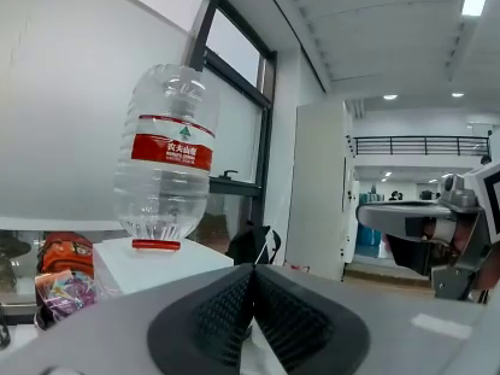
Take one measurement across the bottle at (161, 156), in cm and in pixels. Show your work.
True span ≈ 20.2 cm
Edge pixels: (121, 152), (210, 163)
Span in pixels = √((210 − 121)² + (163 − 152)²) = 90 px
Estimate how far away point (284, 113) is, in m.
1.56
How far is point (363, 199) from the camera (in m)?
2.75
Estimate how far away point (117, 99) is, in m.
0.68
